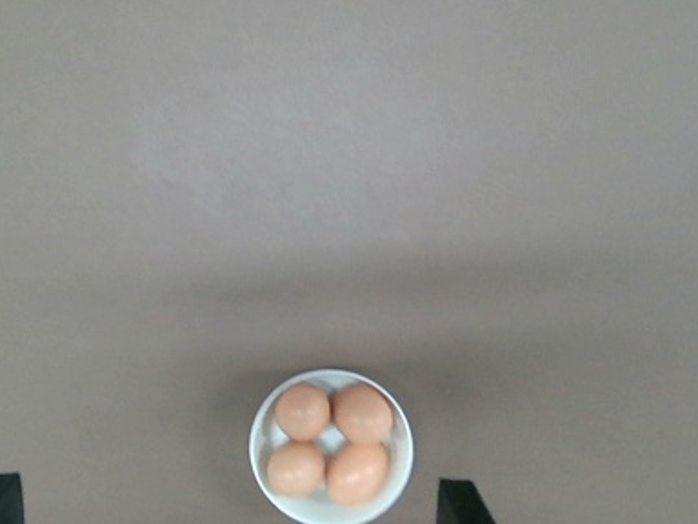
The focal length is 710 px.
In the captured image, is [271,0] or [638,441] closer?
[271,0]

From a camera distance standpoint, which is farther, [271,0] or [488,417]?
[488,417]

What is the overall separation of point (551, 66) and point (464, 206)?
0.413 feet

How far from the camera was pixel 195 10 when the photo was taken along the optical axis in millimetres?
531

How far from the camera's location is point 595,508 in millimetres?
589

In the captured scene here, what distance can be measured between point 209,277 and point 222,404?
104 mm

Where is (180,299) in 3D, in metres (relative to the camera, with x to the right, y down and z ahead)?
(-0.135, 0.030, 0.554)

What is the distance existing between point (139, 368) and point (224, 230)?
0.132 meters

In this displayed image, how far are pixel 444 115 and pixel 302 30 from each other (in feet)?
0.420

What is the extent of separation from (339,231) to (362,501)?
0.666 ft

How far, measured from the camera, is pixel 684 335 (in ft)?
1.898

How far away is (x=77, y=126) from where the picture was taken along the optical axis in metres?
0.535

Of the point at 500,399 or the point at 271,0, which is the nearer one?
the point at 271,0

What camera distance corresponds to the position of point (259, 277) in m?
0.555

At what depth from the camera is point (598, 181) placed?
0.562 metres

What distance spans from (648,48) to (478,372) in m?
0.281

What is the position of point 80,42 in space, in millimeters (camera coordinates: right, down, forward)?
(-210, -172, 529)

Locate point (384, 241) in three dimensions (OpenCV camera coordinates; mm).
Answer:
(27, -17, 558)

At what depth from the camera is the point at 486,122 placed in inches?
21.75

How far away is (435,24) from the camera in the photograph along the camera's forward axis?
54.3 centimetres

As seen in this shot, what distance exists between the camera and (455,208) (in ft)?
1.831
